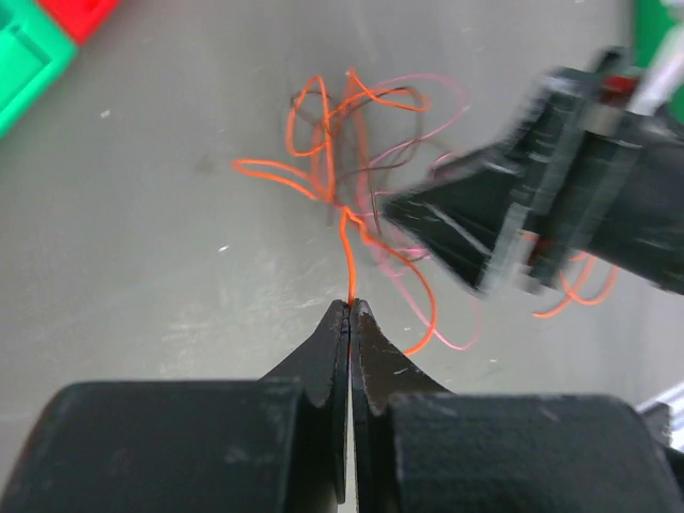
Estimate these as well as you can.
please estimate depth for the surface at (657, 125)
Roughly is fine. Use a full sentence.
The distance between the lens and the surface at (657, 125) is 155 millimetres.

please estimate depth for the surface at (624, 113)
Roughly is fine. Use a full sentence.
The distance between the lens and the surface at (624, 113) is 139 millimetres.

please estimate depth for the surface at (238, 67)
Roughly is fine. Use a full sentence.
The distance between the lens and the surface at (238, 67) is 278 millimetres.

please estimate depth for the surface at (123, 292)
Roughly is fine. Use a full sentence.
The distance between the lens and the surface at (123, 292) is 261 millimetres.

